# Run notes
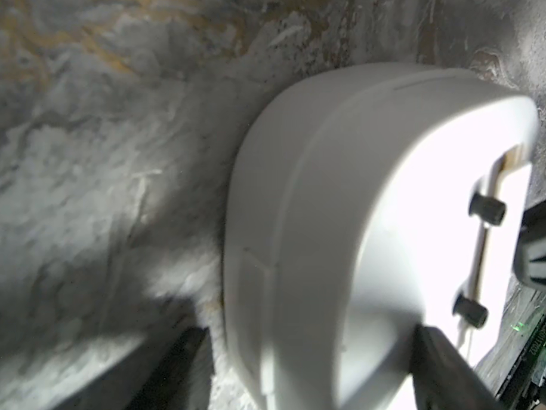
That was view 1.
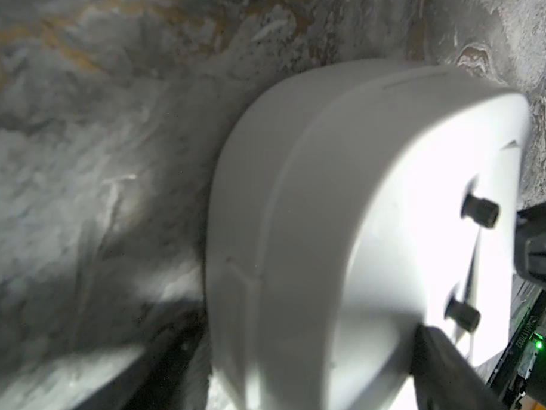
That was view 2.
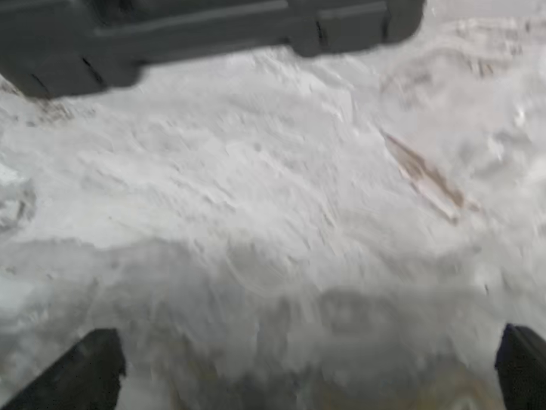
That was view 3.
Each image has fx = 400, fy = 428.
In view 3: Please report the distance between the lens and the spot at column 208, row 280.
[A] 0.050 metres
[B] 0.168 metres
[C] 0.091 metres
[B] 0.168 metres
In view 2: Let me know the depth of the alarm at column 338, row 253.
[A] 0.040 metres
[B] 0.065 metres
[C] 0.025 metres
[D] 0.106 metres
[B] 0.065 metres
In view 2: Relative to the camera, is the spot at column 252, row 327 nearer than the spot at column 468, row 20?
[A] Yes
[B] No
[A] Yes
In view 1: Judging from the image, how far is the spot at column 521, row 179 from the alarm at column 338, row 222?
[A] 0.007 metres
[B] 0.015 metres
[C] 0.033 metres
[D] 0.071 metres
[D] 0.071 metres
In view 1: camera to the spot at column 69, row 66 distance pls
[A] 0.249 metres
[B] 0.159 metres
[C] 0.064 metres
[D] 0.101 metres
[C] 0.064 metres
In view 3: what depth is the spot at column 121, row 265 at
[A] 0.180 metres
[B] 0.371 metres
[A] 0.180 metres
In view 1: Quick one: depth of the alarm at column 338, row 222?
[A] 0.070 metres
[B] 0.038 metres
[A] 0.070 metres
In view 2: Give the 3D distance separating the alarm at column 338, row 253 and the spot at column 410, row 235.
0.018 metres
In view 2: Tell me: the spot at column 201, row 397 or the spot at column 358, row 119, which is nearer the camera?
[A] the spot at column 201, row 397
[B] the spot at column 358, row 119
[B] the spot at column 358, row 119
